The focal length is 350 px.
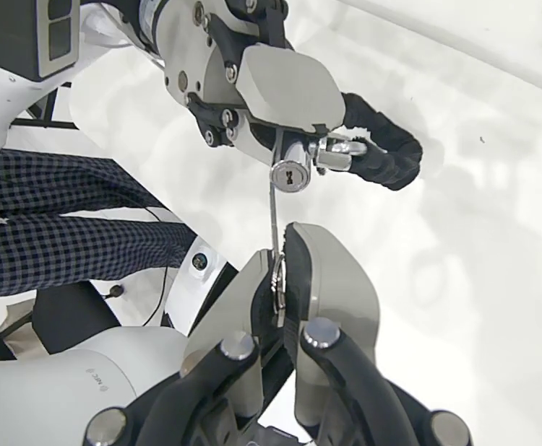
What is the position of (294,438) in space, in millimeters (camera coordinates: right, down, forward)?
(59, 590, 895)

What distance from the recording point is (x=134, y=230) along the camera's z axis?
103.5 cm

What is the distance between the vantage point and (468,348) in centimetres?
39.1

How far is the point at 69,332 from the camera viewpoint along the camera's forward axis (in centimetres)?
115.1

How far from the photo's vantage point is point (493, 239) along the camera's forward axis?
0.364 metres

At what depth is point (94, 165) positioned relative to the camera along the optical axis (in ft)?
3.305

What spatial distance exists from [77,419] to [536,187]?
0.553 meters

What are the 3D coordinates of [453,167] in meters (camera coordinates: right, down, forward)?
(0.204, -0.064, 0.378)

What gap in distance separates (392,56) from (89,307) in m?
1.068

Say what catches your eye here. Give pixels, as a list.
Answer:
- key [273,213]

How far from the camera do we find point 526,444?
36.5cm

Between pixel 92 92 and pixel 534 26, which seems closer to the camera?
pixel 534 26

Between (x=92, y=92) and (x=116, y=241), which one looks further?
(x=116, y=241)

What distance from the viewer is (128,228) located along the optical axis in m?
1.022

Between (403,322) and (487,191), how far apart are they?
191 mm

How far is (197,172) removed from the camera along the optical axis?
571mm

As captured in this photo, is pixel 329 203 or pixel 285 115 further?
pixel 329 203

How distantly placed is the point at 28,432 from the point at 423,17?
553 mm
